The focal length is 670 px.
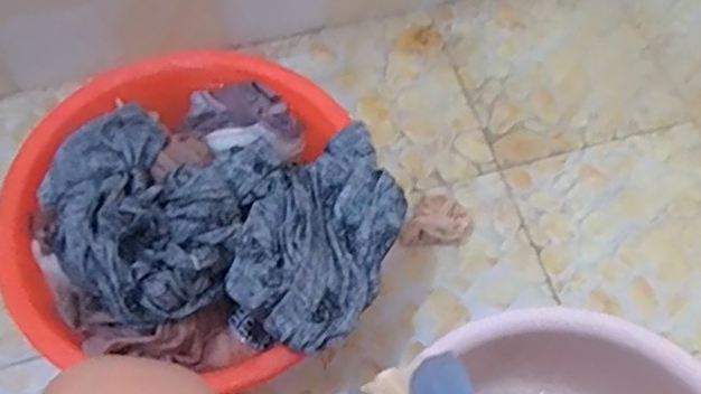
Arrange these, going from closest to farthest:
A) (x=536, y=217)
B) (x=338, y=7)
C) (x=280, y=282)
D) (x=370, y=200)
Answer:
(x=280, y=282) → (x=370, y=200) → (x=536, y=217) → (x=338, y=7)

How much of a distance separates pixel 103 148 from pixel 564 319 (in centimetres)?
49.2

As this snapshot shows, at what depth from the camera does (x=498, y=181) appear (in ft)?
2.88

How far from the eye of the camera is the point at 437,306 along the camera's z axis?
0.81 meters

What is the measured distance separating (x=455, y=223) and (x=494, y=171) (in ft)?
0.39

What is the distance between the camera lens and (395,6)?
97.1cm

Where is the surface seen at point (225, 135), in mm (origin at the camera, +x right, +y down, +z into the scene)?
(-143, -70, 767)

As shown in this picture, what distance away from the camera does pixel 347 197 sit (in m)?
0.69

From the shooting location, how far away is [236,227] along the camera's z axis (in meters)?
0.65

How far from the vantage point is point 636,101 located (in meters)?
0.93

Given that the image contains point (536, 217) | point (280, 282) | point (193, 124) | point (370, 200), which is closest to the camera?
point (280, 282)

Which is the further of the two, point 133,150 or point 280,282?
point 133,150

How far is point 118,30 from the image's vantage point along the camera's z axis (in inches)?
33.72

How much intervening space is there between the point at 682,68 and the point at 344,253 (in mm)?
607

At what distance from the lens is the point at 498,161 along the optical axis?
890 millimetres

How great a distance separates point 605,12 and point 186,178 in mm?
683

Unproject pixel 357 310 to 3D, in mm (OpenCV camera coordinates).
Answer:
(7, 109, 640)

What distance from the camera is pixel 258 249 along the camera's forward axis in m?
0.63

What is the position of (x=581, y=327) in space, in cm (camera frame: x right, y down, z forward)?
(21.9, 12.3, 63.3)

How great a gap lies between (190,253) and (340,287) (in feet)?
0.47

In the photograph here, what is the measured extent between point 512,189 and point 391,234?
0.866 feet

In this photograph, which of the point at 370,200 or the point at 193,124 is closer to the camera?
the point at 370,200

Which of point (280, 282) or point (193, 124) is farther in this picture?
point (193, 124)
